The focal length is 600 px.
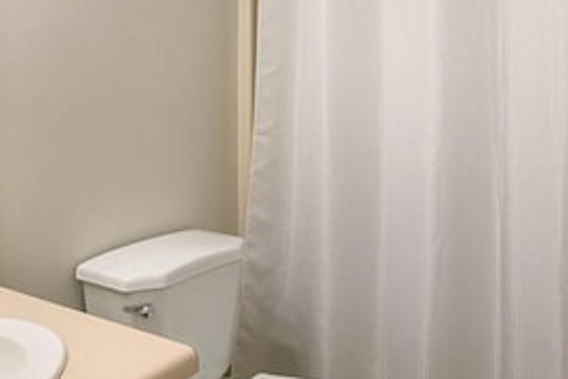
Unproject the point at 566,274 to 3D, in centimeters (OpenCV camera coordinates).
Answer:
(64, 18, 144)

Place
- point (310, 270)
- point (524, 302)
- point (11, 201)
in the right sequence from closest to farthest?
point (11, 201) < point (524, 302) < point (310, 270)

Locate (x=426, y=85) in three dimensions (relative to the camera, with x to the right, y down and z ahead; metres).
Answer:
(0.36, -0.27, 1.54)

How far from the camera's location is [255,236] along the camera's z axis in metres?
1.89

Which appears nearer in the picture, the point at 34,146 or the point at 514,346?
the point at 34,146

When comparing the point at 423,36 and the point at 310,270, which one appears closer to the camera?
the point at 423,36

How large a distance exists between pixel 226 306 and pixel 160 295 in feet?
0.80

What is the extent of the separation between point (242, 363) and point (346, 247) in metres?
0.50

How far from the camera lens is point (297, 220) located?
180 cm

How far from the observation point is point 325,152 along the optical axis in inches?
67.5

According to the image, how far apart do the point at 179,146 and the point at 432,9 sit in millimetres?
770

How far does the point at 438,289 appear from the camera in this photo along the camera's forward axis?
161cm

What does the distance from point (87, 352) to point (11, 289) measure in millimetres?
437

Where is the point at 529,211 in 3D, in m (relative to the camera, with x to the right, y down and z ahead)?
(0.58, 0.04, 1.47)

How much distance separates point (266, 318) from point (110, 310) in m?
0.63

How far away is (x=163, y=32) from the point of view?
1558 mm

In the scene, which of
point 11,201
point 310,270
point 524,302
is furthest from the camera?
point 310,270

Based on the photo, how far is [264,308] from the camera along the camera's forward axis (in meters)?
1.92

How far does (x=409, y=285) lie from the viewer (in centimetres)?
168

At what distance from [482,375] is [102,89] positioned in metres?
1.17

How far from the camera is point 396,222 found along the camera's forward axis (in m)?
1.65

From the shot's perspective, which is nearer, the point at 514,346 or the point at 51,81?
the point at 51,81

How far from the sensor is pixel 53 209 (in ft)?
4.40
